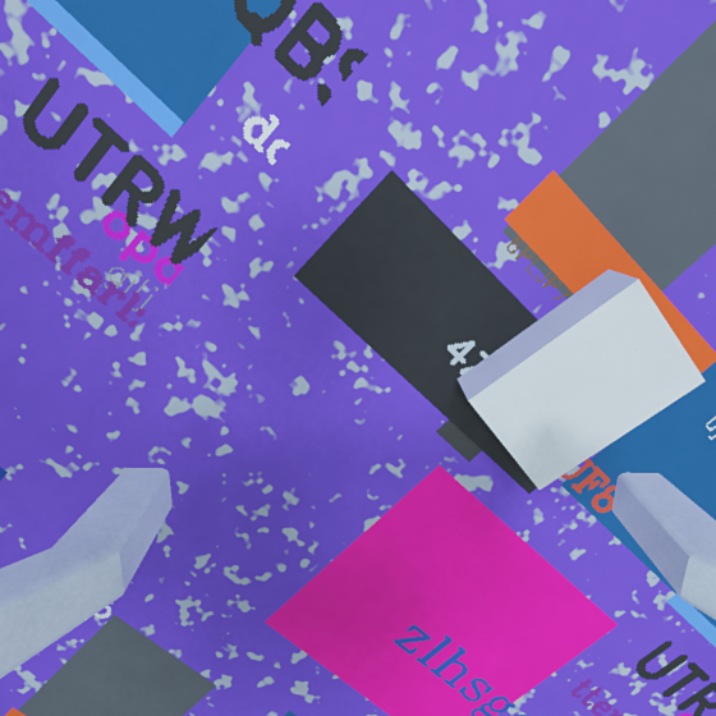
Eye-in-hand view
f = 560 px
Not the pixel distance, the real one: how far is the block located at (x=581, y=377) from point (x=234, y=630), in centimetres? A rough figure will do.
16
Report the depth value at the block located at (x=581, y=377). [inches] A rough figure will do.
7
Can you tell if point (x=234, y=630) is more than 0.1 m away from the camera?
yes
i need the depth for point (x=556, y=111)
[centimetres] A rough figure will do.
17
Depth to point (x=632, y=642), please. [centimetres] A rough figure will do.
22
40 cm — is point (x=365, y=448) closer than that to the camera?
yes
